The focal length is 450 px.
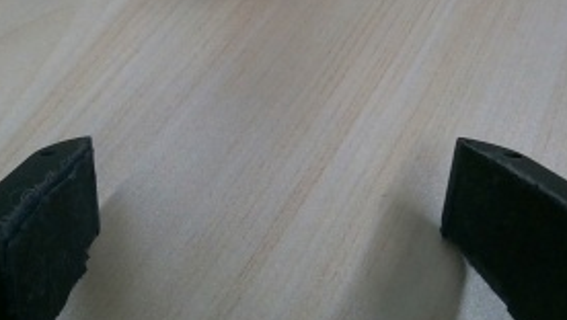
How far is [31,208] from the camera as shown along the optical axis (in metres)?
0.063

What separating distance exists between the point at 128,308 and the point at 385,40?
9.9cm

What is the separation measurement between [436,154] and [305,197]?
36mm

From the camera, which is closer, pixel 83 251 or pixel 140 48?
pixel 83 251

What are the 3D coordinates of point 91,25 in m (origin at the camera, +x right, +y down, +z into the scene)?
(-0.057, -0.040, 0.124)

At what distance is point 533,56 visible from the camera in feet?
0.442

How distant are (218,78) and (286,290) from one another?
58 mm

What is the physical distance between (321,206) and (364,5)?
0.219 feet

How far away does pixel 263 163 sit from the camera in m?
0.112

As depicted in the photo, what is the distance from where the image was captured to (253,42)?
0.127m

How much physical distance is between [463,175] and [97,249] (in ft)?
0.256

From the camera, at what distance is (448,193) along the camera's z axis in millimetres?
100

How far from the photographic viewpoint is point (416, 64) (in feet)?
0.424

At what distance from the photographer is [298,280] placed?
101mm

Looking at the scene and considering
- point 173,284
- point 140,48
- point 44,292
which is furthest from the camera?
point 140,48

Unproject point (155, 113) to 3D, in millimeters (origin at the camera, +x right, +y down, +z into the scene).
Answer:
(-34, -12, 114)

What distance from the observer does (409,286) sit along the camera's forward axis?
103 mm

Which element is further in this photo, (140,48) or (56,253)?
(140,48)

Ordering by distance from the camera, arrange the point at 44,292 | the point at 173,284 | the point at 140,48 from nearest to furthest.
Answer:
the point at 44,292, the point at 173,284, the point at 140,48

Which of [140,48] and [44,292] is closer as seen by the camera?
[44,292]

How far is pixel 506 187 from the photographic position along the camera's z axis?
77 mm

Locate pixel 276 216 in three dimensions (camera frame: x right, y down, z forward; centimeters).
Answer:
(-0.2, 1.3, 10.6)

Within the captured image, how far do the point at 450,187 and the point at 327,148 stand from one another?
3.2cm
